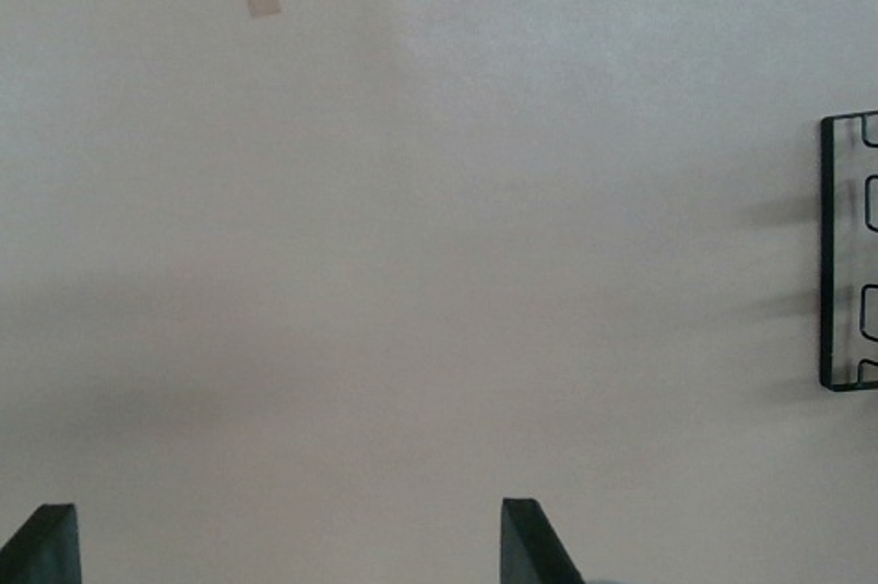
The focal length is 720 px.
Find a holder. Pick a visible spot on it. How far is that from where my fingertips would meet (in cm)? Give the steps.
Where the fingertips would meet: at (293, 515), depth ≈ 16.4 cm
Holder: at (827, 255), depth ≈ 57.6 cm
Ahead = object depth - fingertip depth = 57.6 - 16.4 = 41.2 cm
Right of the fingertips ≈ 40.6 cm
Down from the fingertips ≈ -5.3 cm
Total distance = √(ahead² + right² + down²) = √(41.2² + 40.6² + (-5.3)²) = 58.1 cm
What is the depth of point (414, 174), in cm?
56.4
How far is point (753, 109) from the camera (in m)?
0.559
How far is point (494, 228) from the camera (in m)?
0.571
